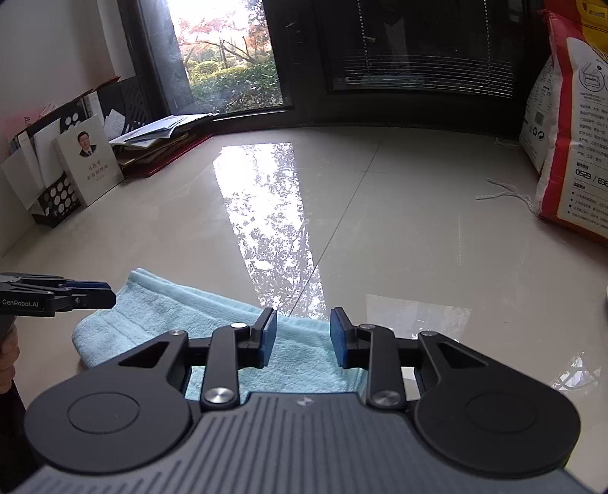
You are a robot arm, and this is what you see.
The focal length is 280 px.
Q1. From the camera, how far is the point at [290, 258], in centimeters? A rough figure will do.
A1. Roughly 33cm.

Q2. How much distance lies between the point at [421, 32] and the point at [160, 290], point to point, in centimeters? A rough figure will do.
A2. About 73cm apart.

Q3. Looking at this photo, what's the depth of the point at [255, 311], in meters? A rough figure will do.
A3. That's 0.26m.

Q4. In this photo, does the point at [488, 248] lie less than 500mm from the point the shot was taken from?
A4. Yes

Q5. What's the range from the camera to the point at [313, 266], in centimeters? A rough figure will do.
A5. Estimated at 31cm.

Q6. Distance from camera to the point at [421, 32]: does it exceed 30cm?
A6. Yes

